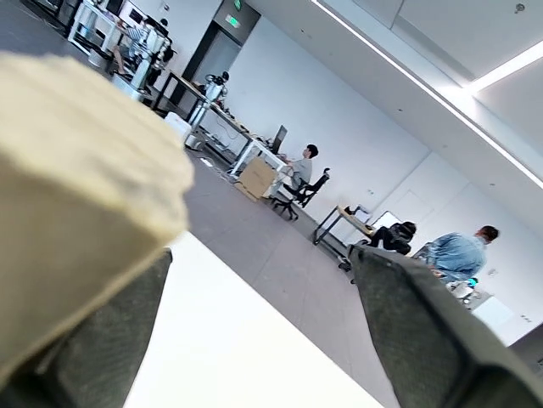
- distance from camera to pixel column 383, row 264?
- approximately 77 mm
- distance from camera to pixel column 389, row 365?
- approximately 71 mm
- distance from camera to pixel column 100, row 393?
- approximately 60 mm
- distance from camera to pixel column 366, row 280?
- approximately 85 mm
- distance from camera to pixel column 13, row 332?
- approximately 51 mm
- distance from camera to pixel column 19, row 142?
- approximately 62 mm
